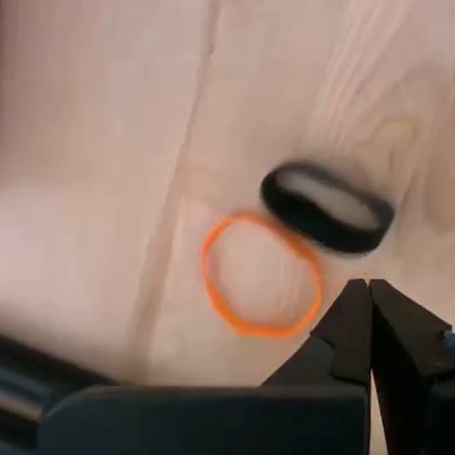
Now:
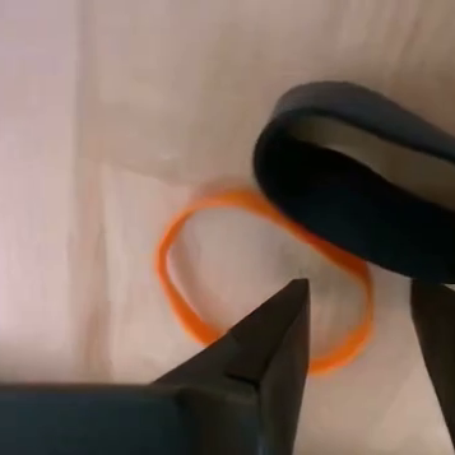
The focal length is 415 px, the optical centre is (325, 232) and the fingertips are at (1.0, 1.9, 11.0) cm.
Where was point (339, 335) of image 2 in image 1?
[303, 307]
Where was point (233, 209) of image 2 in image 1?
[246, 223]
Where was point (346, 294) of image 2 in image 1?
[307, 278]
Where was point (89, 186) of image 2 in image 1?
[172, 210]
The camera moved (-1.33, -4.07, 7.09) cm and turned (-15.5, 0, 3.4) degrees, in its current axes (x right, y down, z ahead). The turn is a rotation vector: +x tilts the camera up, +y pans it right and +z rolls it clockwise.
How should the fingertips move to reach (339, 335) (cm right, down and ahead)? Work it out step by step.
Match in image 1: (303, 307)
Lens distortion: small
With the camera's turn undone = (303, 307) rotated by (15.5, 0, -3.4) degrees = (304, 195)
Shift in y = 195 − 335 = -140 px
Pixels from centre = 195 − 232 = -37 px
Depth = (focal length × move down − pixels from centre × move ahead) / shift = (415 × (-4.07) − (-37) × 7.09) / (-140) = (-1689.05 − (-262.33)) / (-140) = -1426.72 / (-140) = 10.2 cm
Right of the camera = (x − centre x) × depth / focal length = (339 − 325) × 10.2 / 415 = 0.3 cm
Down from the camera = (y − centre y) × depth / focal length = (335 − 232) × 10.2 / 415 = 2.5 cm
From the fingertips = (right, down, depth) − fingertips = (0.3, 2.5, 10.2) − (1.0, 1.9, 11.0) = (-0.7, 0.6, -0.8) cm
If I closed now, would that point be between the fingertips? yes
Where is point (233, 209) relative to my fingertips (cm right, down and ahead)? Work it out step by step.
Match in image 1: (246, 223)
Lens distortion: small
With the camera's turn undone = (246, 223) rotated by (15.5, 0, -3.4) degrees = (239, 112)
Shift in y = 112 − 209 = -97 px
Pixels from centre = 112 − 232 = -120 px
Depth = (focal length × move down − pixels from centre × move ahead) / shift = (415 × (-4.07) − (-120) × 7.09) / (-97) = (-1689.05 − (-850.8)) / (-97) = -838.25 / (-97) = 8.6 cm
Right of the camera = (x − centre x) × depth / focal length = (233 − 325) × 8.6 / 415 = -1.9 cm
Down from the camera = (y − centre y) × depth / focal length = (209 − 232) × 8.6 / 415 = -0.5 cm
From the fingertips = (right, down, depth) − fingertips = (-1.9, -0.5, 8.6) − (1.0, 1.9, 11.0) = (-2.9, -2.4, -2.4) cm
If I closed now, would that point be between the fingertips? no
